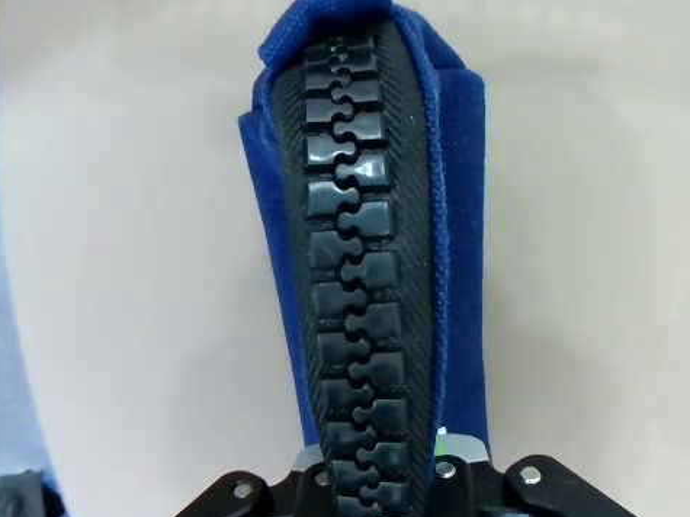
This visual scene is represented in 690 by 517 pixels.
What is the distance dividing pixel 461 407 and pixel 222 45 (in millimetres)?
155

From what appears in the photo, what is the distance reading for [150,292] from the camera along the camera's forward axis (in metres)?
0.215

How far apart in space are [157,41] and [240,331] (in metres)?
0.123

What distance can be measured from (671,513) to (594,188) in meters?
0.188

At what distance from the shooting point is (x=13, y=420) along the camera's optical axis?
1.372 m

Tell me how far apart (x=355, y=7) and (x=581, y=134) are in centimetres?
13.7

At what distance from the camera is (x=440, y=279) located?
0.256 feet

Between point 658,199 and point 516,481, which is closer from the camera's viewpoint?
point 516,481

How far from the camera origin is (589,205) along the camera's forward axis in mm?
189

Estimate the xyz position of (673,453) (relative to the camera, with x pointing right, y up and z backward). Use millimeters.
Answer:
(164, -97, -215)

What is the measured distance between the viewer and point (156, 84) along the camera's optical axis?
0.191 meters

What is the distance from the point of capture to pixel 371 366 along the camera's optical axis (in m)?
0.073

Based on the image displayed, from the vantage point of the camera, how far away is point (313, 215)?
70 mm

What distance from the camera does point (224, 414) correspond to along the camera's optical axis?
0.227 meters

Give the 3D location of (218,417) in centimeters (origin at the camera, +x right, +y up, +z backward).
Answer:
(-5.7, -7.2, -22.8)

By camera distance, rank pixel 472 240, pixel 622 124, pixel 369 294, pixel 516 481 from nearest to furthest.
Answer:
1. pixel 369 294
2. pixel 516 481
3. pixel 472 240
4. pixel 622 124

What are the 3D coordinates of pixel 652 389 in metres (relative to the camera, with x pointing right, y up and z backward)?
(0.141, -0.060, -0.207)

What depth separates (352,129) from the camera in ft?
0.226

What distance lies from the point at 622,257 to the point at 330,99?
16.9cm

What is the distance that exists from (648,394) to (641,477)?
0.050m

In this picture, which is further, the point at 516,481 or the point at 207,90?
the point at 207,90

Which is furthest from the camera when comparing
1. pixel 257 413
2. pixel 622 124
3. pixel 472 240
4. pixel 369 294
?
pixel 257 413
